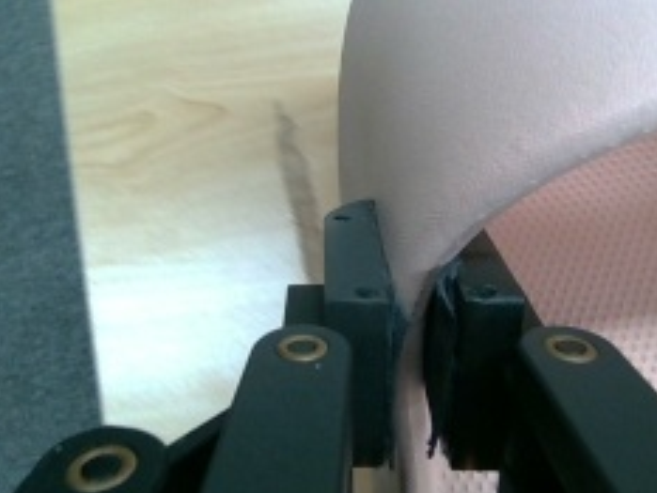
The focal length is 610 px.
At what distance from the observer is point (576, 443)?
59 mm

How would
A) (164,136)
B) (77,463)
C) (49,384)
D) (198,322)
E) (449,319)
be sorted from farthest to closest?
1. (49,384)
2. (164,136)
3. (198,322)
4. (449,319)
5. (77,463)

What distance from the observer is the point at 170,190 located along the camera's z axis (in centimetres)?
21.0

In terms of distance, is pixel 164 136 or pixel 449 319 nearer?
pixel 449 319

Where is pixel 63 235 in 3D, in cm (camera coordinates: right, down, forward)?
(-37.9, -1.6, 87.7)

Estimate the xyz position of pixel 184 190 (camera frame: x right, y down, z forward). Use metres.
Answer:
(-0.049, -0.019, 0.210)

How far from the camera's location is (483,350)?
8.0cm

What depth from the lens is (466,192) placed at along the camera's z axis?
8.2cm

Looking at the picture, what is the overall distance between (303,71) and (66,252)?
0.739 m

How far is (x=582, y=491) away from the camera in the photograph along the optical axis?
0.191 feet

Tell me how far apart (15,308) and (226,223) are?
0.752 metres

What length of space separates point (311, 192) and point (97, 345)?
0.280ft

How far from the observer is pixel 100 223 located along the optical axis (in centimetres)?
20.5

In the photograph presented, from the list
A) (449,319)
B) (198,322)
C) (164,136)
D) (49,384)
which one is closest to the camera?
(449,319)

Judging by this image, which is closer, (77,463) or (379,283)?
(77,463)

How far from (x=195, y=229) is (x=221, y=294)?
0.024 metres

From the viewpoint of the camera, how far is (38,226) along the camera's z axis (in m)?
0.878

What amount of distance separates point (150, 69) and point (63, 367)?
0.698m

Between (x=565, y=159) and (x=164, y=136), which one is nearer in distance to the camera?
(x=565, y=159)

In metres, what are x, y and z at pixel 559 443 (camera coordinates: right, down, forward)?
(0.024, 0.020, 0.063)

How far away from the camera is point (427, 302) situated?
91 mm

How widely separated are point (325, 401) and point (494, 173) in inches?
1.46

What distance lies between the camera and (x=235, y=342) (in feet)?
0.637
